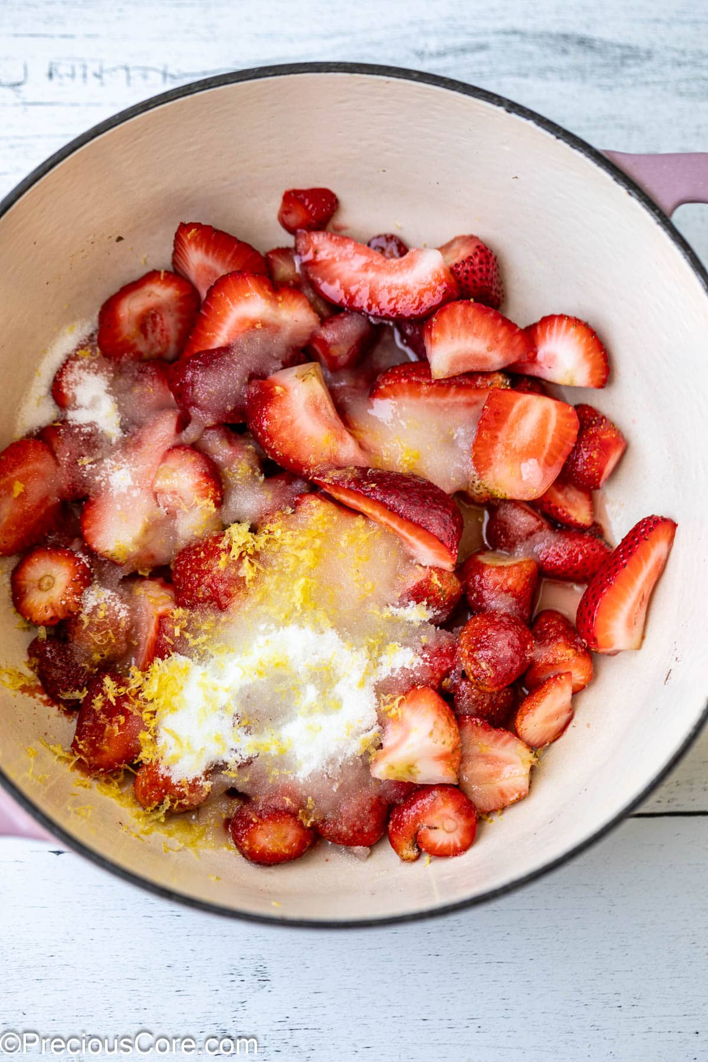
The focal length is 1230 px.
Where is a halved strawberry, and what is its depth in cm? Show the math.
Position in the image: (374, 276)
Opposite edges: (297, 253), (454, 295)
Size in the image = sqrt((454 - 297)**2 + (295 - 253)**2) = 163 px
Actual size ~ 4.9 cm
Depth = focal length * actual size / size in the image = 1230 * 4.9 / 163 = 37.0 cm
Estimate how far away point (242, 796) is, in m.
0.35
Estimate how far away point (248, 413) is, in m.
0.36
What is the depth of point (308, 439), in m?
0.36
